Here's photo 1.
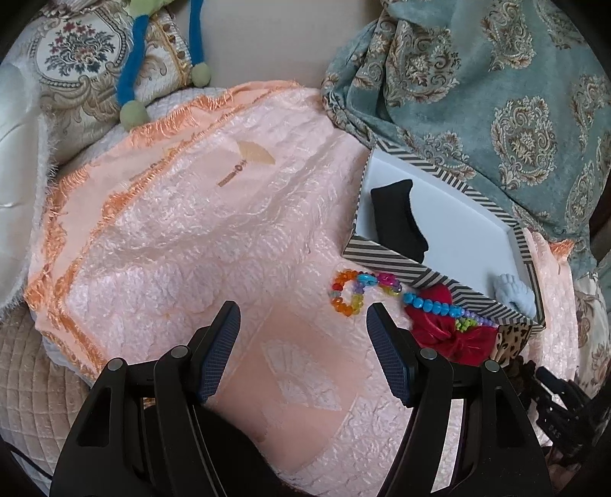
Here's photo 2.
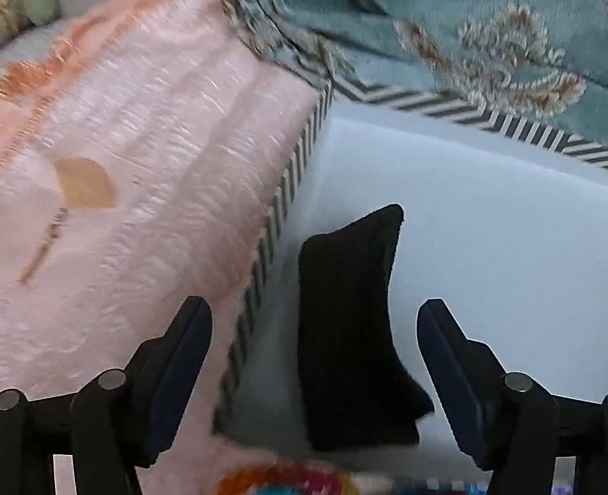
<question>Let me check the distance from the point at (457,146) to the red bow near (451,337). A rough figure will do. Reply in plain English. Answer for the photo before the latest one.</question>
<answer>The Euclidean distance from the point at (457,146) to the red bow near (451,337) measures 40cm.</answer>
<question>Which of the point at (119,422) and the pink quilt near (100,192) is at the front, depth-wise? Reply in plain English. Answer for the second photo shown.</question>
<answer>In the comparison between the point at (119,422) and the pink quilt near (100,192), the closer to the camera is the point at (119,422).</answer>
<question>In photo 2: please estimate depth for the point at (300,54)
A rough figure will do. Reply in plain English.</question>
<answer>Judging by eye, the point at (300,54) is 30cm from the camera.</answer>
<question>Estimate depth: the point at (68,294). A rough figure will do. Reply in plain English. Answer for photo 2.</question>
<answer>Relative to the camera, the point at (68,294) sits at a depth of 20cm.</answer>
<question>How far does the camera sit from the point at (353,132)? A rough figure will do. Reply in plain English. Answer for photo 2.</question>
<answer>The point at (353,132) sits 26cm from the camera.</answer>
